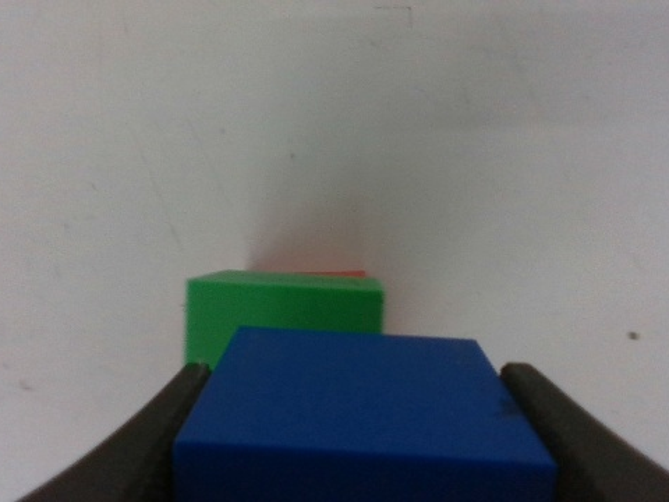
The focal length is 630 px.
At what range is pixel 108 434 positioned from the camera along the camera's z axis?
0.875 ft

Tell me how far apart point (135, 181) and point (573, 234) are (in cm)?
18.3

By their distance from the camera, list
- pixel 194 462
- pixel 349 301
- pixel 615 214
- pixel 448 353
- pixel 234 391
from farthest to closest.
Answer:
1. pixel 615 214
2. pixel 349 301
3. pixel 448 353
4. pixel 234 391
5. pixel 194 462

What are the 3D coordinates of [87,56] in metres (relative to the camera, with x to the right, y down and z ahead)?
(-0.104, -0.082, 0.263)

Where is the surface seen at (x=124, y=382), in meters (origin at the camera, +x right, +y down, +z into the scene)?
(-0.089, 0.056, 0.266)

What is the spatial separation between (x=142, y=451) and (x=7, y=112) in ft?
0.747

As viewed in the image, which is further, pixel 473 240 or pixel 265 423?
pixel 473 240

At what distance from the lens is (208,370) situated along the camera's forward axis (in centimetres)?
11.8

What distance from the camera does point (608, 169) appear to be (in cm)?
26.3

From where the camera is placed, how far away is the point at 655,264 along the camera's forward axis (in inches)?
10.32

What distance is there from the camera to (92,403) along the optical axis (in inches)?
10.48

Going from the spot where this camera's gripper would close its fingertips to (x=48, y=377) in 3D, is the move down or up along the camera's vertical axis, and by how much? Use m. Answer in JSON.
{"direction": "down", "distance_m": 0.022}

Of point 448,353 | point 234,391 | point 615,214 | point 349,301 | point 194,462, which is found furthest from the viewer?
point 615,214

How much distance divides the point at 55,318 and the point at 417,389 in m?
0.194

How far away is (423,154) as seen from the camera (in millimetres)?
265

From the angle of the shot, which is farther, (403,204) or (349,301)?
(403,204)

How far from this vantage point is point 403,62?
0.266 m

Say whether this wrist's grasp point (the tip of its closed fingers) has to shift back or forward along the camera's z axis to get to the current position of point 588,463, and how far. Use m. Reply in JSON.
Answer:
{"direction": "back", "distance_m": 0.034}

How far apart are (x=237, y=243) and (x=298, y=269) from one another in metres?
0.028

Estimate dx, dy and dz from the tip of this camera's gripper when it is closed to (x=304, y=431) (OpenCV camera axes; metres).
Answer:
(-0.008, -0.001, -0.013)

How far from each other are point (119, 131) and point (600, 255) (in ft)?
0.675

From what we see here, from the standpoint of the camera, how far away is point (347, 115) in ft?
0.872

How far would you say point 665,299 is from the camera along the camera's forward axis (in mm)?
262

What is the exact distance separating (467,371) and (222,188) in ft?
0.527

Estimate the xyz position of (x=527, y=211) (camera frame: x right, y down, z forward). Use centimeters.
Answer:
(8.0, -1.6, 26.3)

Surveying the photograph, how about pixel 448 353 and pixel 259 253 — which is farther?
pixel 259 253

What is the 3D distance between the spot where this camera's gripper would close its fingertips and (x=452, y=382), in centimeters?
2.3
